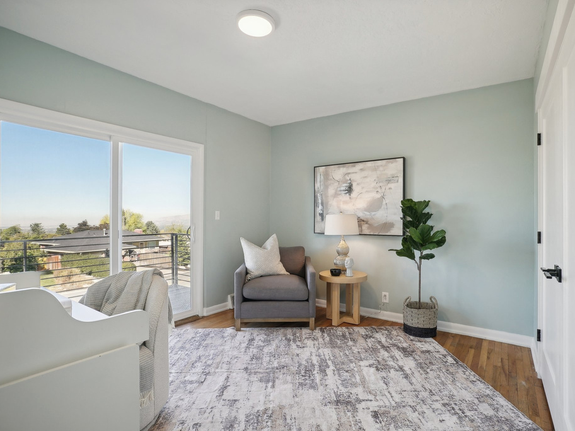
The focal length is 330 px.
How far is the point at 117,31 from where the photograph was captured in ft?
7.88

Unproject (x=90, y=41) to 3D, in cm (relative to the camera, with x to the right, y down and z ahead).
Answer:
(-150, -133, 255)

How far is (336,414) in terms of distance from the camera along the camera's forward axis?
195 centimetres

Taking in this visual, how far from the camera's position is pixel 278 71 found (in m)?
3.01

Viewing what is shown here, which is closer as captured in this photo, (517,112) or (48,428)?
(48,428)

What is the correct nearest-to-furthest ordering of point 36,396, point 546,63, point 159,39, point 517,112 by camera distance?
point 36,396
point 546,63
point 159,39
point 517,112

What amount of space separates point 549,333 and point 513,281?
113cm

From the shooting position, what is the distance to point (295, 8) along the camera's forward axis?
2079mm

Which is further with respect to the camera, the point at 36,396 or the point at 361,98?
the point at 361,98

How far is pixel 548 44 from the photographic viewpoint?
1846 mm

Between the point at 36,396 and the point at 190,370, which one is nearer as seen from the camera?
the point at 36,396

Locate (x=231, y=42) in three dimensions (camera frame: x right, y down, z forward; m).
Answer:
(-0.42, -1.31, 2.51)

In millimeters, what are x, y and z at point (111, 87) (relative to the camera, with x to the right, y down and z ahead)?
(-1590, -1164, 3029)

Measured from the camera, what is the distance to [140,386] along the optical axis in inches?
67.9

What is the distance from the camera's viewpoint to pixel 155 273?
6.78ft

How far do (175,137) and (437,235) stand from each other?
2.89 meters

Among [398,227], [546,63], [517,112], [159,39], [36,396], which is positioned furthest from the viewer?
[398,227]

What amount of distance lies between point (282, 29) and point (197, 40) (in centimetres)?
66

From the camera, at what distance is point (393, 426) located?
183 cm

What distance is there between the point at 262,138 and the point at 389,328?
3.00 metres

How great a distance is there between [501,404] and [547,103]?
1994 millimetres

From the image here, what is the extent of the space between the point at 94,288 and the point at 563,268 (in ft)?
8.55

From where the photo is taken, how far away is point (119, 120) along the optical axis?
311 cm
